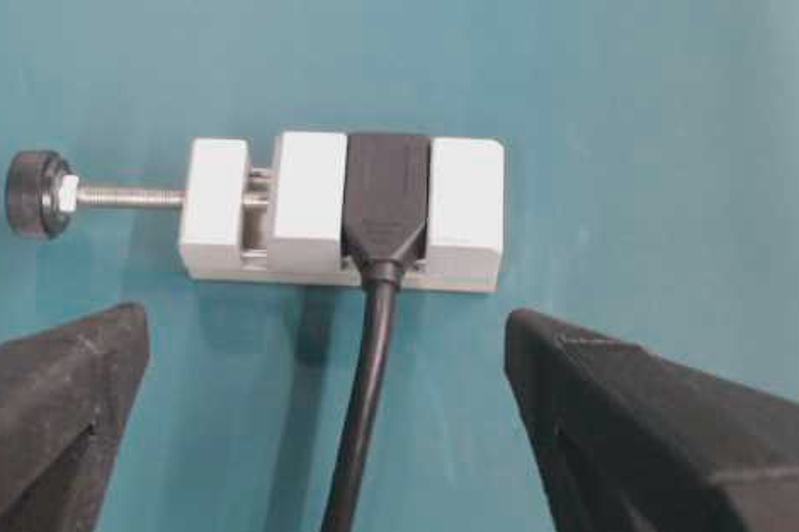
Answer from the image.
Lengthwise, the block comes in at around 3 cm.
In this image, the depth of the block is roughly 21 cm.
